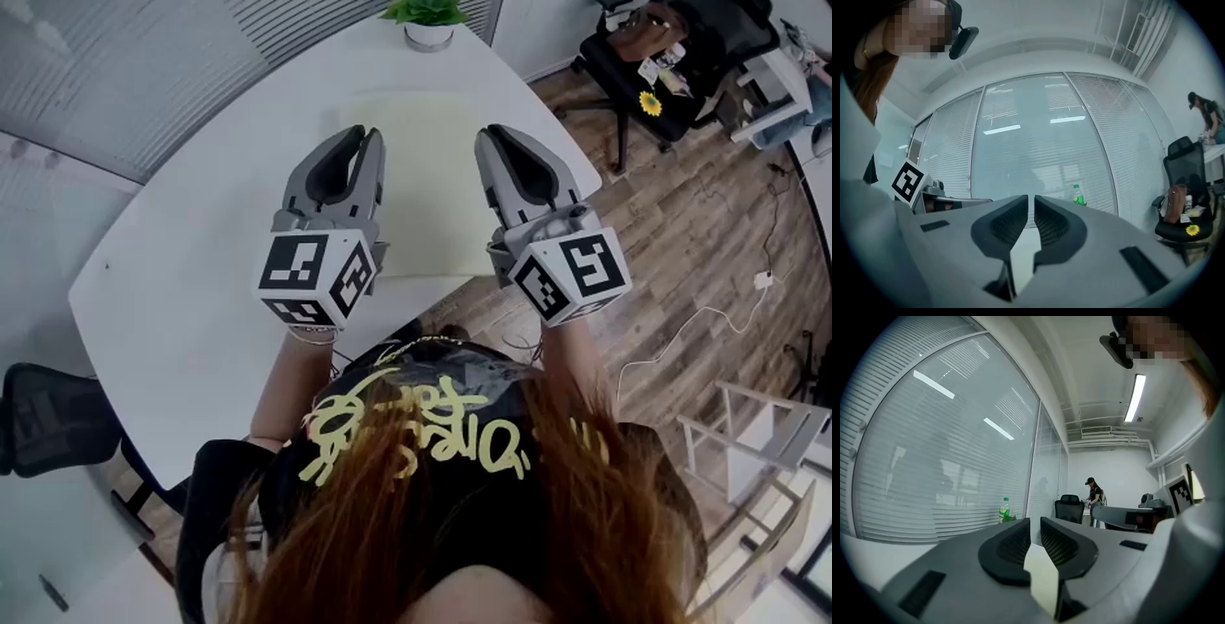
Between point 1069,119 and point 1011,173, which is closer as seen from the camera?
point 1011,173

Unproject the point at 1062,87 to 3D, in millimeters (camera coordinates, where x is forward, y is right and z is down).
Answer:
(853, 329, -721)

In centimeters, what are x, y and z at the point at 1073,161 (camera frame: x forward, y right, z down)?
(60.3, 28.4, 6.8)

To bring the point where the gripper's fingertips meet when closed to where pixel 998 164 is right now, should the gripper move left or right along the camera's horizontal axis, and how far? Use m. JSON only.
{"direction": "left", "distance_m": 0.247}

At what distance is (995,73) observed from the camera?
107.8 cm

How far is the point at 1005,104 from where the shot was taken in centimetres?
83.1

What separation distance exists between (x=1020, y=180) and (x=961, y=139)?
709mm

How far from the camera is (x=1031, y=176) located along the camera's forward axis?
597 millimetres

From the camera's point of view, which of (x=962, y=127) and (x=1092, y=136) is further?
(x=962, y=127)

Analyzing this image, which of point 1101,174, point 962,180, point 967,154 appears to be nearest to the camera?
point 1101,174

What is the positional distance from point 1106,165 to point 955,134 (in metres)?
1.423

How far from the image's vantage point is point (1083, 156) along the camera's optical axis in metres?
0.604

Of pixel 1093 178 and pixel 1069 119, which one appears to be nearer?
pixel 1093 178

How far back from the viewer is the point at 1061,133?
2.224ft

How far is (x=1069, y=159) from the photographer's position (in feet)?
2.000

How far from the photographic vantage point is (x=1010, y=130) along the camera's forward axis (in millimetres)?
722

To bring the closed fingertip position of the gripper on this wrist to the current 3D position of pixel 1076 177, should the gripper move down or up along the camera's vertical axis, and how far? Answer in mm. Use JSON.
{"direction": "down", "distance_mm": 119}

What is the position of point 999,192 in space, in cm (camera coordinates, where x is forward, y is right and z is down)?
(57.0, -23.4, 28.2)

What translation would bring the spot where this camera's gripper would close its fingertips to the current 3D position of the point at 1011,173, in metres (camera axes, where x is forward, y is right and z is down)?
(0.503, -0.146, 0.098)

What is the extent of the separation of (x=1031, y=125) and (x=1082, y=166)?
0.498 m

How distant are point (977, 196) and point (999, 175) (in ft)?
0.745

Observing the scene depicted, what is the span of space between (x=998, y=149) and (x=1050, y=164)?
0.404m

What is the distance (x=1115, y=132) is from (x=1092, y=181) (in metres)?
0.484

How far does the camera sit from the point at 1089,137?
64.1cm

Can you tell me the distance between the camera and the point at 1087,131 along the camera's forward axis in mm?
660

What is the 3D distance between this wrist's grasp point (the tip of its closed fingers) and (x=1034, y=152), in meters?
0.545

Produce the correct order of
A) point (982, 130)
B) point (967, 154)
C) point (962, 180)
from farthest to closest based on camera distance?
point (982, 130) > point (967, 154) > point (962, 180)
